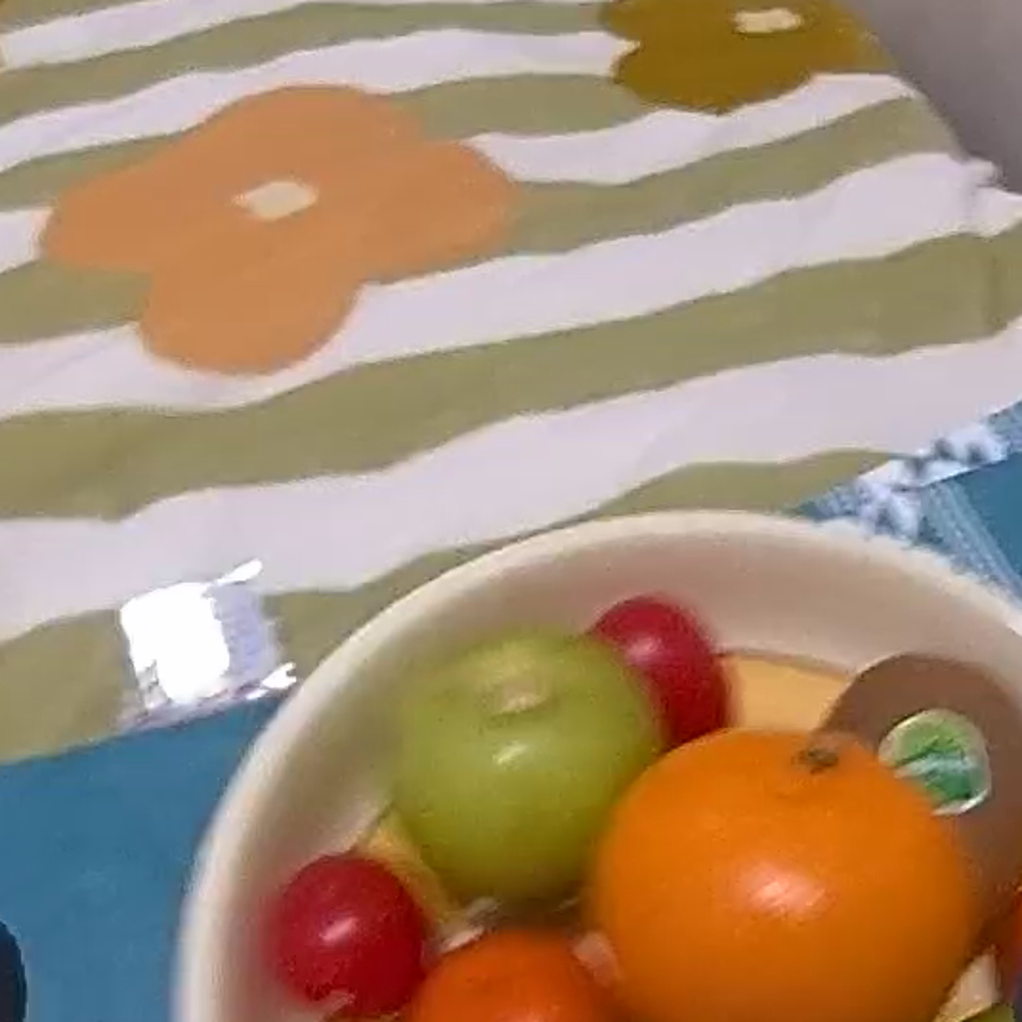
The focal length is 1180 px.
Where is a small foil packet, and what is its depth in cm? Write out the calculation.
Location: (199, 642)
Edge pixels: (130, 666), (274, 626)
Span in the image = sqrt((274 - 130)^2 + (666 - 626)^2) = 149 px
Physical span: about 6.5 cm
Distance = focal length * physical span / span in the image = 1180 * 6.5 / 149 = 51.5 cm
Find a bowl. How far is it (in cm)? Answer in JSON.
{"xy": [803, 591], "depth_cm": 25.5}
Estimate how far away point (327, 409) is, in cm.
60.1
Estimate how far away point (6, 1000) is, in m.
0.103
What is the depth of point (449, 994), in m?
0.188
